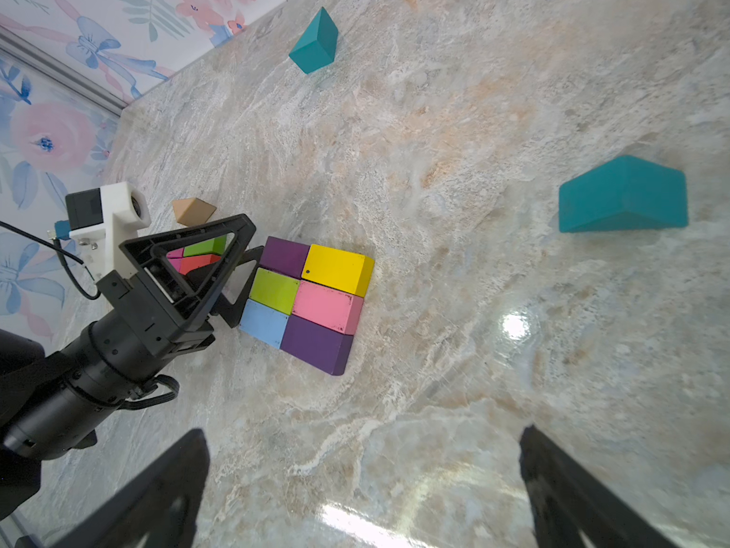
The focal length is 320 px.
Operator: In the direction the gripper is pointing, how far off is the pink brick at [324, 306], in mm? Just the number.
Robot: 156
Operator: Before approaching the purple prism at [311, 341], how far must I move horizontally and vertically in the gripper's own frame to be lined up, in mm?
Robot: 49 left and 80 down
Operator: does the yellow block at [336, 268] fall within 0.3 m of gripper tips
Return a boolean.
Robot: True
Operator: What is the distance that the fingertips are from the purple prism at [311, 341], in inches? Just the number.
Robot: 6.7
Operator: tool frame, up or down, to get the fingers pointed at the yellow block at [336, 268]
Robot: down
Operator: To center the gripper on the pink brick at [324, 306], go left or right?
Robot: left
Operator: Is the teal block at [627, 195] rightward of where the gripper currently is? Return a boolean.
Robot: True
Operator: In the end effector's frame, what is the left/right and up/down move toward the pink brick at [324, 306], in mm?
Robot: 39 left and 57 down
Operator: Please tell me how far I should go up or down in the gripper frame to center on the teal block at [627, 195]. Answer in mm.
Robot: 45 up
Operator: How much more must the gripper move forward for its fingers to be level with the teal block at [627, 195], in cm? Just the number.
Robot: 9.7
